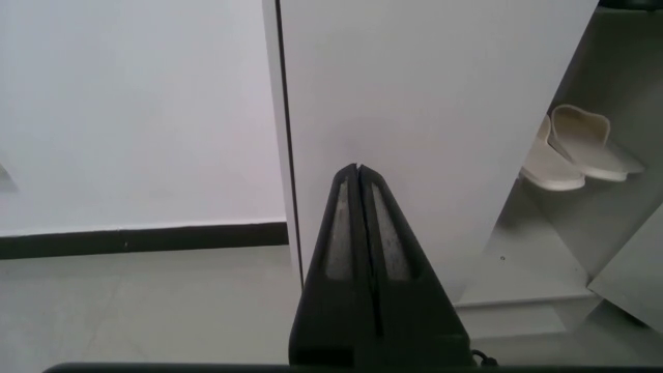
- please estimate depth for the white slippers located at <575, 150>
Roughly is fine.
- 17 in
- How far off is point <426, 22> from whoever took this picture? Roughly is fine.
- 9 in
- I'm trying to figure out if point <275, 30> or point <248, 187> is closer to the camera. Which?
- Point <275, 30>
